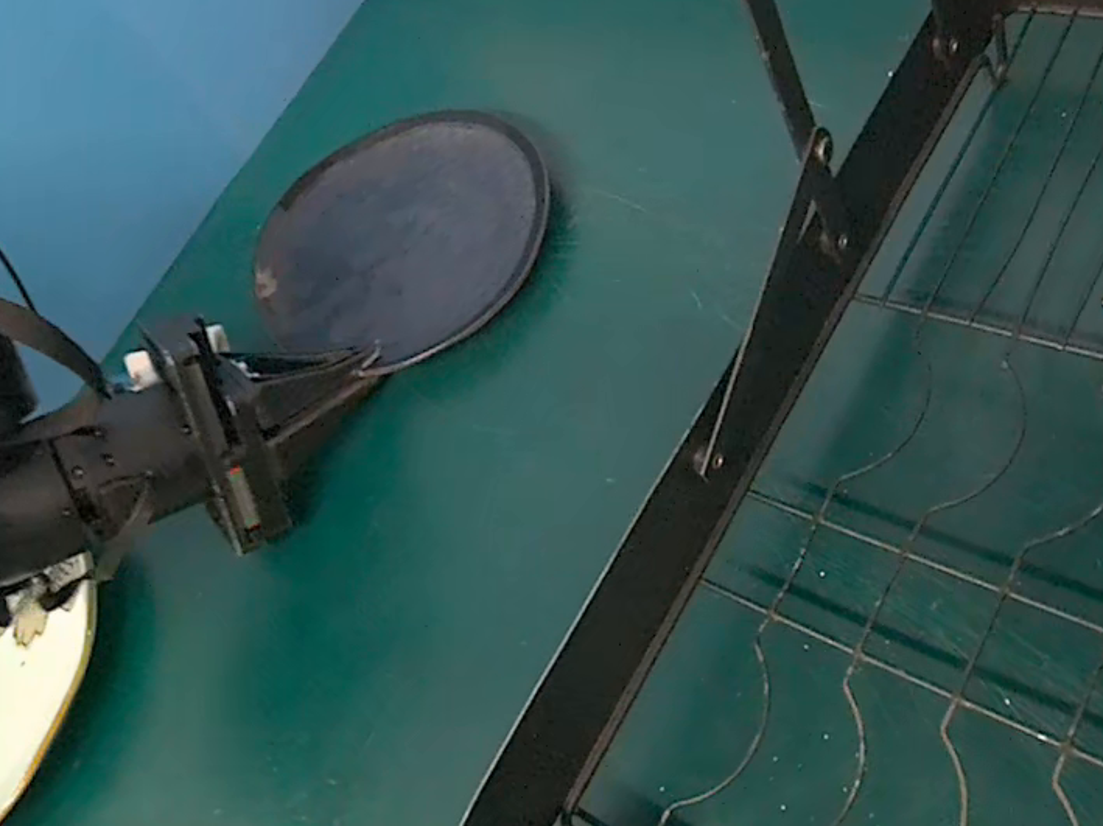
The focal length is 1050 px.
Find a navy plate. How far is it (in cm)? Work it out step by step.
Pixel: (403, 240)
Opposite edges: (260, 317), (545, 170)
Size in pixels = sqrt((545 - 260)**2 + (317 - 170)**2) = 321 px
Actual size ~ 18.3 cm
Depth = focal length * actual size / size in pixels = 1050 * 18.3 / 321 = 59.9 cm
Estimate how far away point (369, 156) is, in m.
0.635
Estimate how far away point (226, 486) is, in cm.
48.1
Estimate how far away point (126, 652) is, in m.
0.542
